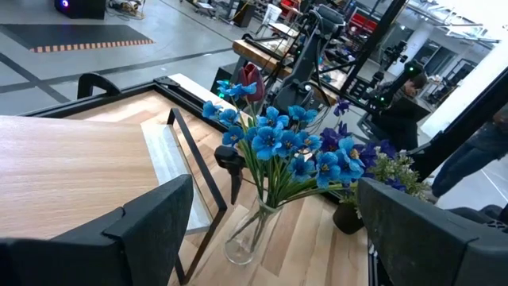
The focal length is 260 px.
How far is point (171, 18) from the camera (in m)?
4.313
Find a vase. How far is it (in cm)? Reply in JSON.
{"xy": [348, 222], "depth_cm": 61.7}
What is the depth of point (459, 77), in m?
3.955
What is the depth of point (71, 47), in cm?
234.2
